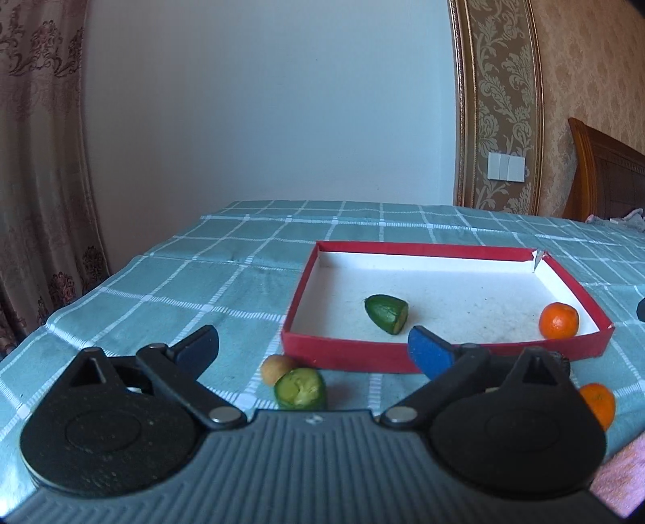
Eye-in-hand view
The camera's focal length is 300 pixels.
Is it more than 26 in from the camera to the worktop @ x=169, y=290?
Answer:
no
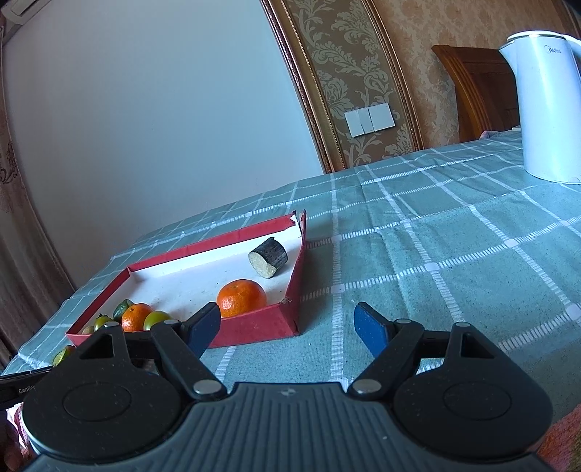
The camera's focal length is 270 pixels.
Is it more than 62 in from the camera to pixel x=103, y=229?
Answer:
no
